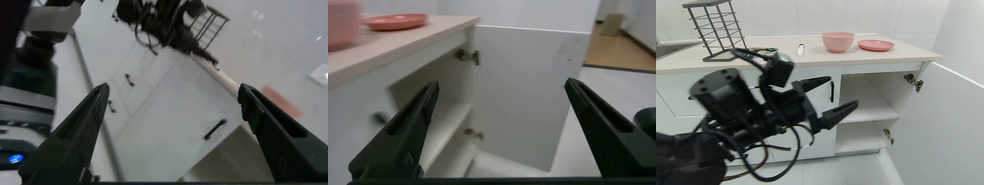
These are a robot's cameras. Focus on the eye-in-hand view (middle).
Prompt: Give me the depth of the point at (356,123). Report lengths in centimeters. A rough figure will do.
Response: Approx. 28 cm

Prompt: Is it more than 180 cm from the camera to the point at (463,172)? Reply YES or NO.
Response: NO

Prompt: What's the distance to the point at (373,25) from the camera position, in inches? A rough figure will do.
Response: Approx. 17 in

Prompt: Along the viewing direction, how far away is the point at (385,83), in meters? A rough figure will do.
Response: Approx. 0.31 m

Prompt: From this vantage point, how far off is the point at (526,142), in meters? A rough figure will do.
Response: Approx. 0.84 m

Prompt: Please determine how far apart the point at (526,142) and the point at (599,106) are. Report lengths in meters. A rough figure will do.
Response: Approx. 0.78 m

